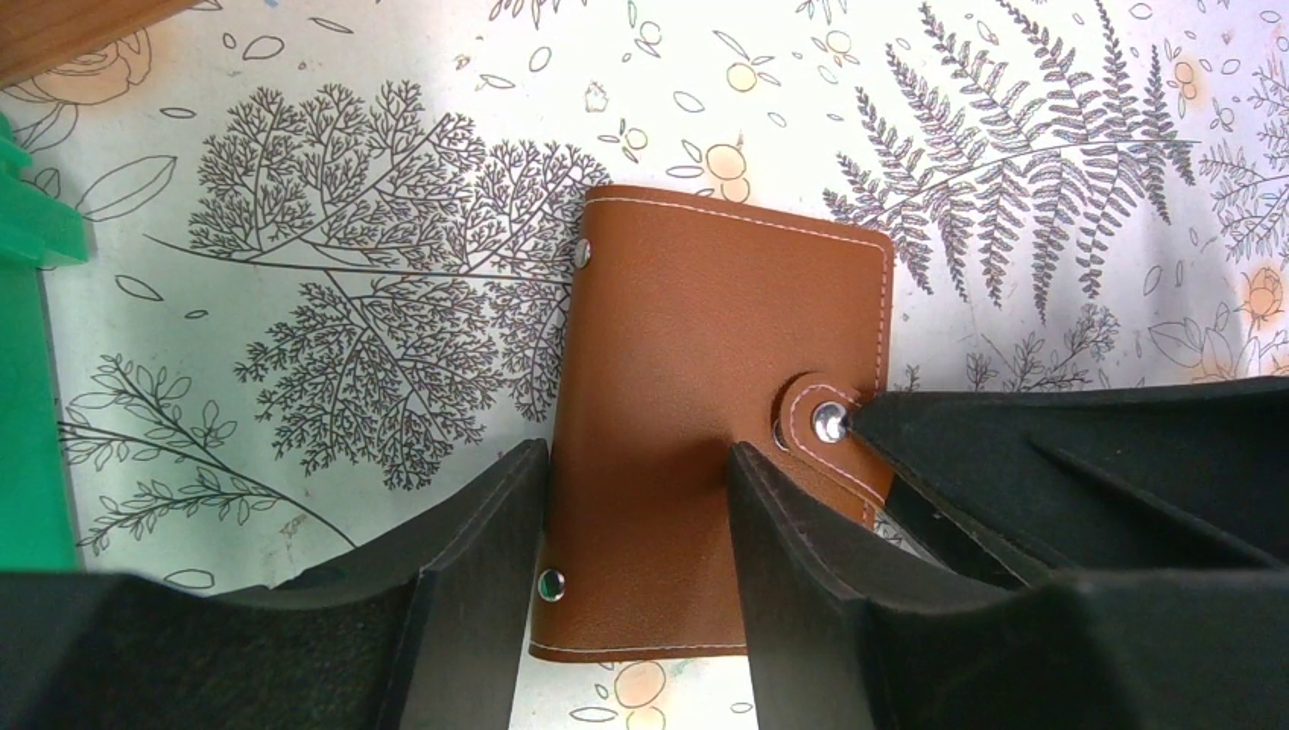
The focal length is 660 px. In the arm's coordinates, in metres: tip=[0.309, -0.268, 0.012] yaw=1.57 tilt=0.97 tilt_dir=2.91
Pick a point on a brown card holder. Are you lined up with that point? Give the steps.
Brown card holder: at (731, 312)
Spot straight below the gripper: (638, 454)
Offset right in the image ≈ 0.021 m
Offset up in the image ≈ 0.033 m
Image right, in the arm's axes = (cos(yaw), sin(yaw)) = (cos(1.57), sin(1.57)) = (0.001, 1.000)
Image up, in the arm's axes = (-sin(yaw), cos(yaw)) = (-1.000, 0.001)
Move = offset right * image right + offset up * image up = 0.021 * (0.001, 1.000) + 0.033 * (-1.000, 0.001) = (-0.033, 0.021) m
Goal = tip + move = (0.309, -0.268) + (-0.033, 0.021) = (0.276, -0.247) m
Distance to move = sqrt((-0.033)^2 + 0.021^2) = 0.039 m
Lined up (within 0.02 m)? 0.039 >= 0.02, so no
